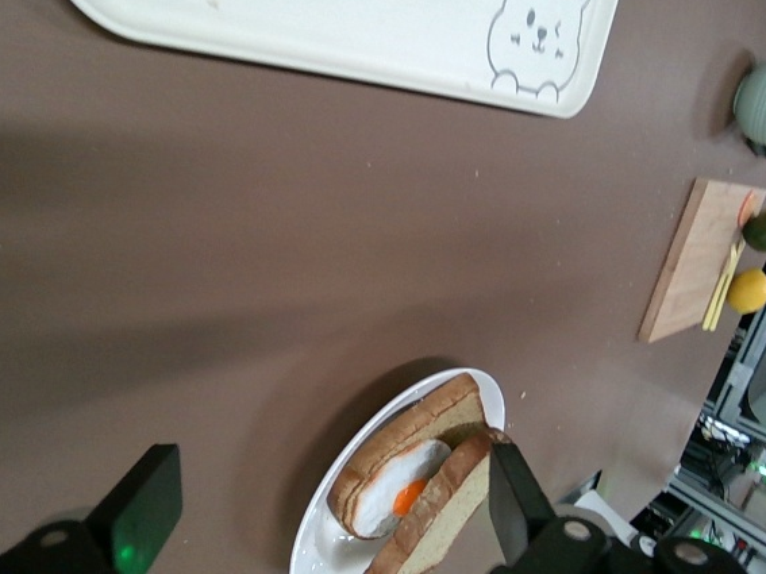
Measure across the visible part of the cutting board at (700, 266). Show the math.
Actual size: about 23.5 cm
Edges: (676, 331), (732, 183)
Apparent size = sqrt((732 - 676)^2 + (331 - 183)^2) = 158 px
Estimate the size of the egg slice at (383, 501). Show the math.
Actual size: about 8.8 cm
Edges: (358, 535), (431, 439)
Apparent size = sqrt((431 - 358)^2 + (535 - 439)^2) = 121 px
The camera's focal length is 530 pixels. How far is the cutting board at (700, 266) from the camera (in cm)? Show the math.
Depth = focal length * actual size / apparent size = 530 * 23.5 / 158 = 78.8 cm
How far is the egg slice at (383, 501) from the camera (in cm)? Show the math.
Depth = focal length * actual size / apparent size = 530 * 8.8 / 121 = 38.5 cm
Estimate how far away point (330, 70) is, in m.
0.265
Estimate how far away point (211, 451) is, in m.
0.301
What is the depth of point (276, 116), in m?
0.257
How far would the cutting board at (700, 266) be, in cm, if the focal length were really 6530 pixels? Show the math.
Depth = focal length * actual size / apparent size = 6530 * 23.5 / 158 = 971.2 cm
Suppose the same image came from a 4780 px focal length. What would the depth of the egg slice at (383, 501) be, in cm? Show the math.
Depth = focal length * actual size / apparent size = 4780 * 8.8 / 121 = 347.6 cm
